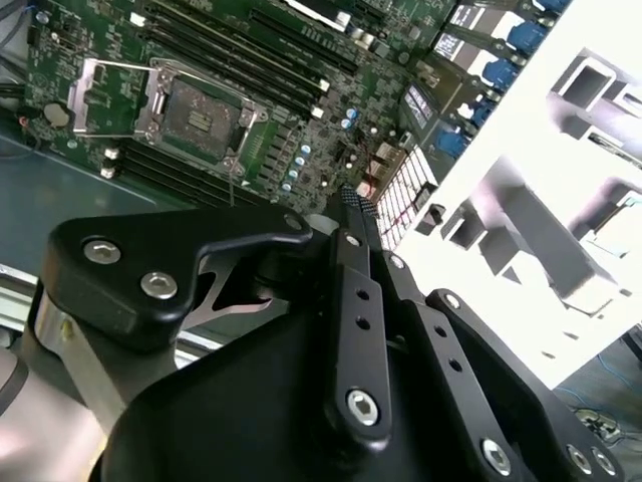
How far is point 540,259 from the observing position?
31.8 centimetres

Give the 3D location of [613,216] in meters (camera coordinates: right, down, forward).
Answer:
(0.280, -0.022, 0.375)

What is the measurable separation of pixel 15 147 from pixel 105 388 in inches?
15.05

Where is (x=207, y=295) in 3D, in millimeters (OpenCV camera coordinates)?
(-27, 14, 96)

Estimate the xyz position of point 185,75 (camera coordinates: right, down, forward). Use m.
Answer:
(-0.109, -0.132, 0.321)

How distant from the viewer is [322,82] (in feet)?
0.99

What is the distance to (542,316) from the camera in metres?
0.47

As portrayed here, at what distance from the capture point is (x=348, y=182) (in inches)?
14.45

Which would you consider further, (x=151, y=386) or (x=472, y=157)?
(x=472, y=157)

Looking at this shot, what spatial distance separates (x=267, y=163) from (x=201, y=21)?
0.393 feet

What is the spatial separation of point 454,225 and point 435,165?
124 millimetres

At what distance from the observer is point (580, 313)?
46.8 cm

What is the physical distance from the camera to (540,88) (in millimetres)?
176

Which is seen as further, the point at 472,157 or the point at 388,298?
the point at 472,157

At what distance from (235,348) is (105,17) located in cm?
33.4

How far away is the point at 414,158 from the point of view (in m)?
0.30

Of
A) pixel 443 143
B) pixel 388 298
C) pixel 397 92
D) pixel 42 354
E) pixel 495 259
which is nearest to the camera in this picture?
pixel 42 354

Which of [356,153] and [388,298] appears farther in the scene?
[356,153]

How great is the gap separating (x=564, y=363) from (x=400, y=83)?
0.43m

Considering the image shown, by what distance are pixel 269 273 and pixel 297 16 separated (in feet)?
0.85

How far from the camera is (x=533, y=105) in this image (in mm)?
180

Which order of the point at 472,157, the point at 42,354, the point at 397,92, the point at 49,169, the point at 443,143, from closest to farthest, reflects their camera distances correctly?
1. the point at 42,354
2. the point at 472,157
3. the point at 443,143
4. the point at 397,92
5. the point at 49,169

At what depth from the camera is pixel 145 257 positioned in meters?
0.08
